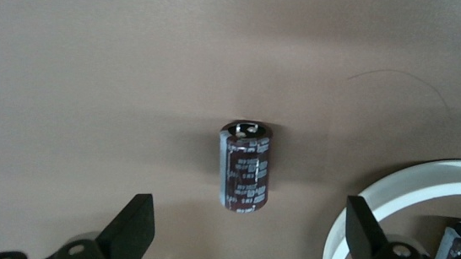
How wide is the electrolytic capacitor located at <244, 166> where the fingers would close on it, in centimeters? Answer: around 2.7 cm
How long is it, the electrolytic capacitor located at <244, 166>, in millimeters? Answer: around 54 mm
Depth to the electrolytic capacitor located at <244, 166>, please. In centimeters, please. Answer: around 17.9 cm
